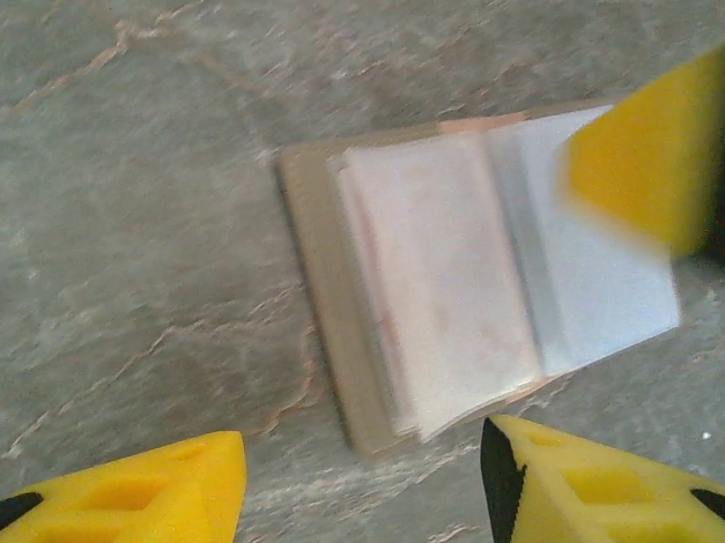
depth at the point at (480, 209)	172 mm
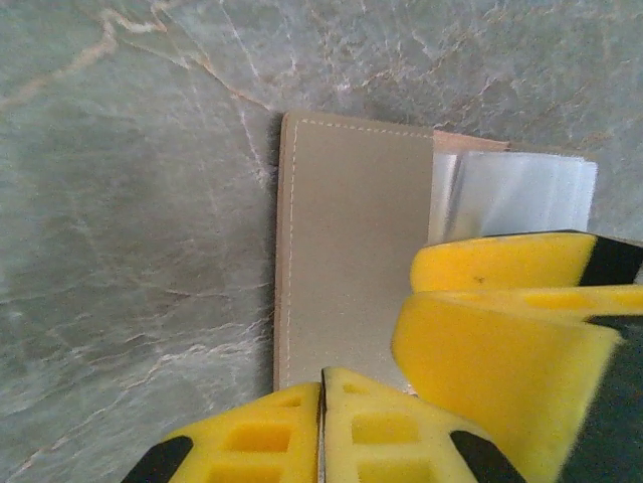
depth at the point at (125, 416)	114 mm
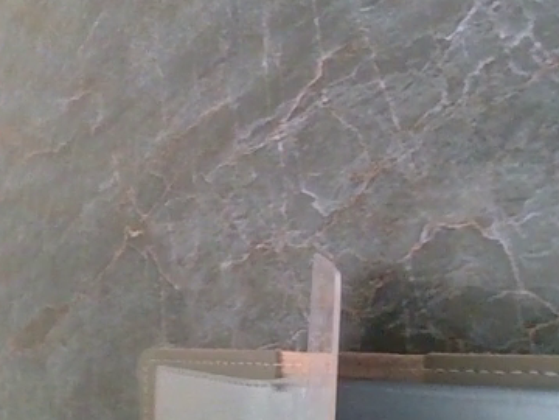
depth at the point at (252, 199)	171 mm
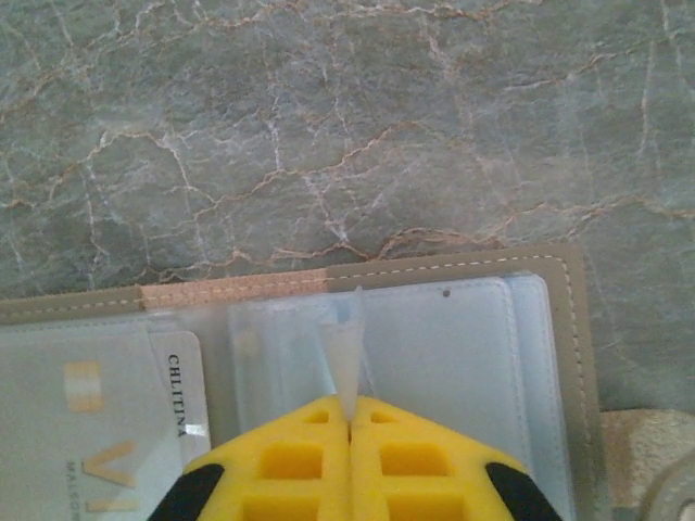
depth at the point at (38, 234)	106 mm
